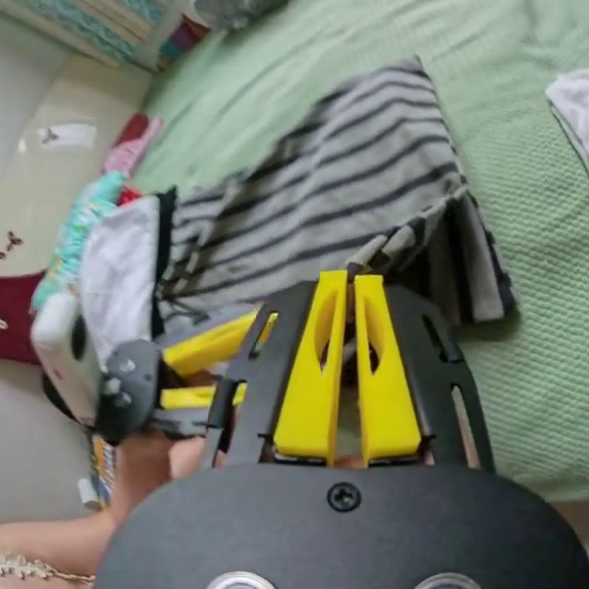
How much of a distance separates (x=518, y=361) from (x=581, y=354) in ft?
0.198

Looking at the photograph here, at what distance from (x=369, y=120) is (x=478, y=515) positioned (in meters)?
0.336

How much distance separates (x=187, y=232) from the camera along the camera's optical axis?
504 millimetres

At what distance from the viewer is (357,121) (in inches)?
11.11

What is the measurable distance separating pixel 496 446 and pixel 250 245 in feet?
1.265

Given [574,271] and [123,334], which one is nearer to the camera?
[574,271]

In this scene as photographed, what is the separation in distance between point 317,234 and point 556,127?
0.289 metres

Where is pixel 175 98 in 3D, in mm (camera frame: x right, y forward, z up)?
(-559, 1006, 818)

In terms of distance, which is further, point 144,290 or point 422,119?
point 144,290

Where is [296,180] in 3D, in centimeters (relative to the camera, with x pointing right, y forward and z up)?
(-0.1, 35.4, 15.0)

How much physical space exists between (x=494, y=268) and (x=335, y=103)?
11.28 inches

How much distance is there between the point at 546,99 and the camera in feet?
0.554

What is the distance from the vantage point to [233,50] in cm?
77.3

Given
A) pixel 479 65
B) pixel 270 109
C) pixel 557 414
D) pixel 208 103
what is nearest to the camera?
pixel 557 414

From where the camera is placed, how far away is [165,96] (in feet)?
3.702

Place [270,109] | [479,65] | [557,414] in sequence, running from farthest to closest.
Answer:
1. [270,109]
2. [479,65]
3. [557,414]

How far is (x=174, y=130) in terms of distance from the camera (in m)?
0.878

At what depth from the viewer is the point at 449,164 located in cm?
21.5

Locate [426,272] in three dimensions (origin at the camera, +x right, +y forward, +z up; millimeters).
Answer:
(120, 235, 20)

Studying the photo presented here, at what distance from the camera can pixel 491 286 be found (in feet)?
0.648

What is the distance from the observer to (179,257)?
1.645 feet

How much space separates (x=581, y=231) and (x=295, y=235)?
31.0 centimetres

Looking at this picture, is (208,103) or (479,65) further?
(208,103)
